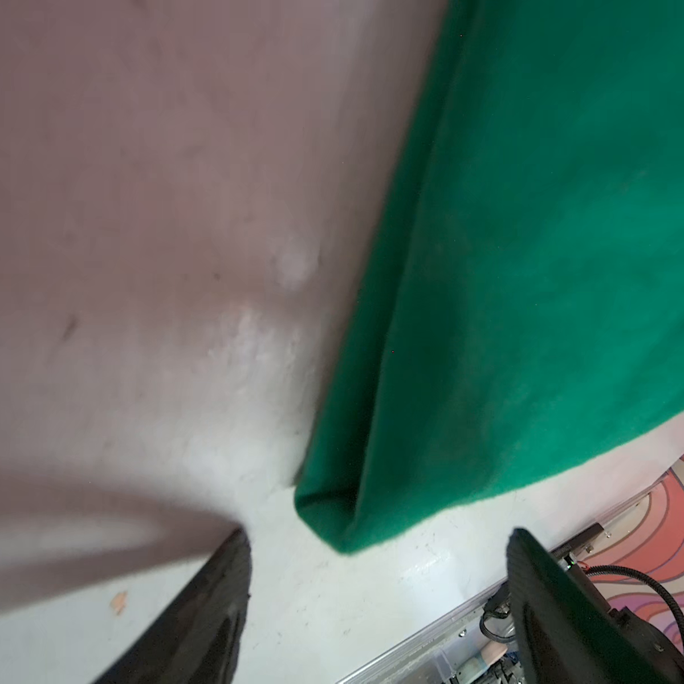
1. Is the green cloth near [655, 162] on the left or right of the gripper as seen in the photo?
right
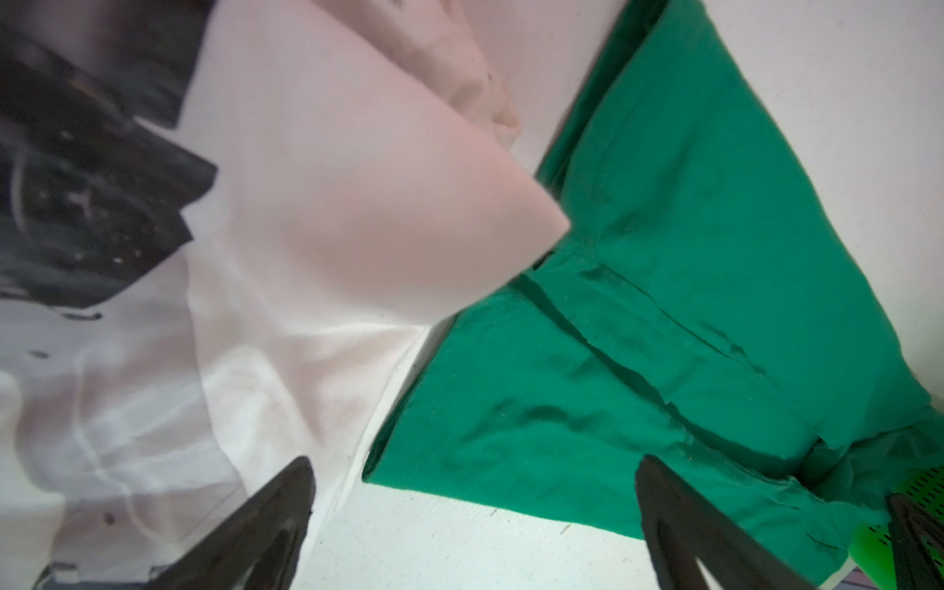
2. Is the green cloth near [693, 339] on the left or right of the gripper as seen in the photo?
right
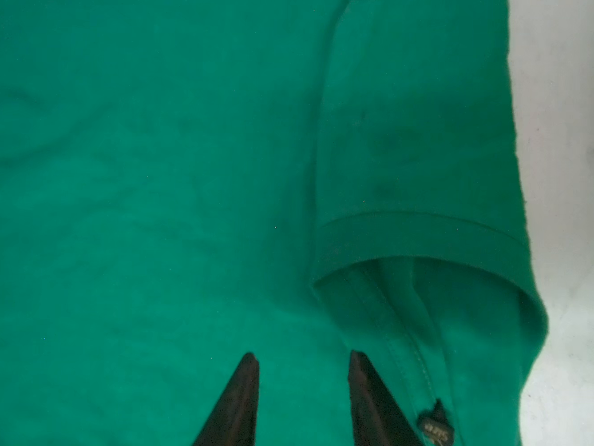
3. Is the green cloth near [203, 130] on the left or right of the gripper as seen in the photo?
left
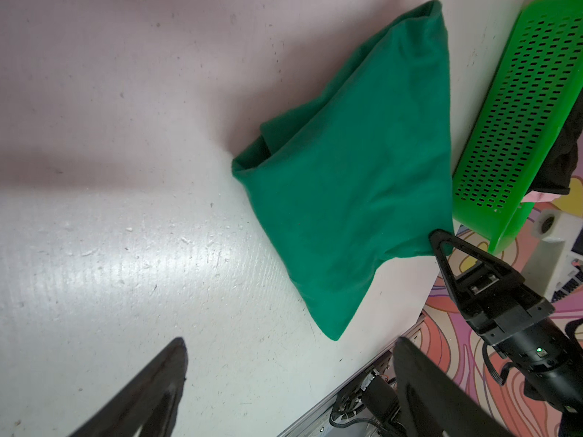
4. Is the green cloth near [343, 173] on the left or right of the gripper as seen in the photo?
right
